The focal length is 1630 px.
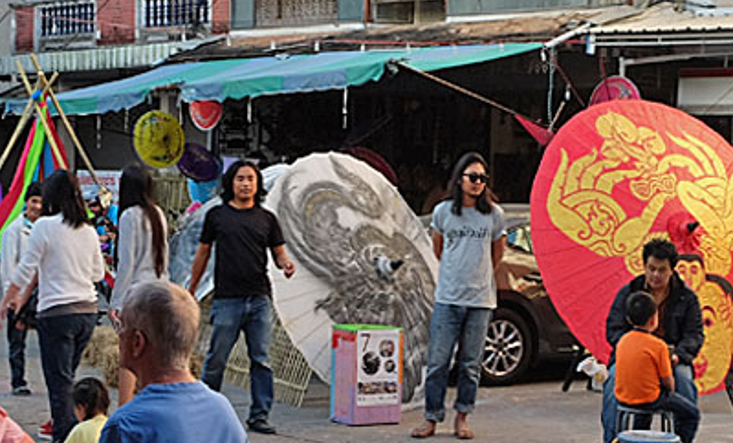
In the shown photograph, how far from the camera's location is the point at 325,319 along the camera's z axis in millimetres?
11781

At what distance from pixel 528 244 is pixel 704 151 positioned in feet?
14.3

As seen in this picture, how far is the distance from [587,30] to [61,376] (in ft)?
27.2

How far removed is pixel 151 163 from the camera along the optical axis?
21.6 metres

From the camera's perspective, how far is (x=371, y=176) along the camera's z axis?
12114 mm

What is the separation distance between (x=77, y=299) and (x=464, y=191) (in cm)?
261

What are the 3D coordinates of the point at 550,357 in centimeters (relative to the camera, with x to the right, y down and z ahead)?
(162, 120, 1427)

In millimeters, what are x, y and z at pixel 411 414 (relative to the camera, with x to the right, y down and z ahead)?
(323, 1397, 11749)

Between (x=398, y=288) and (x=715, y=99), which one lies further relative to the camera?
(x=715, y=99)

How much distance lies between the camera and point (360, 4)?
894 inches

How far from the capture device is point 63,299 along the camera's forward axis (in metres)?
9.99

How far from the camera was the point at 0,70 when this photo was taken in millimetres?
27337

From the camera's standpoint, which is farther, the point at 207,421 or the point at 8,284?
the point at 8,284

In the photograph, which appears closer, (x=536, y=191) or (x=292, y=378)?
(x=536, y=191)

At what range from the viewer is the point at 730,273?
390 inches

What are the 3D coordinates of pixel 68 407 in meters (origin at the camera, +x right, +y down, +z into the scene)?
(-1.77, 1.12, 9.94)

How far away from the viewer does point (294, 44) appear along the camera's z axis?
70.6 feet

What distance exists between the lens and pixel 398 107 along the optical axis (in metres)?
22.3

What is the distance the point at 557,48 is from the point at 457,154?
454 cm

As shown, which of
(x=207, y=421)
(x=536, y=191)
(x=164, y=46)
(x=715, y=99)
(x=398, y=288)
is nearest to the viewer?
(x=207, y=421)

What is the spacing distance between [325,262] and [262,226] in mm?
1186

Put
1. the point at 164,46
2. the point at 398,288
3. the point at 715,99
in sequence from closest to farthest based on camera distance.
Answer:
the point at 398,288
the point at 715,99
the point at 164,46

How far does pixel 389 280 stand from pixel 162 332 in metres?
7.92
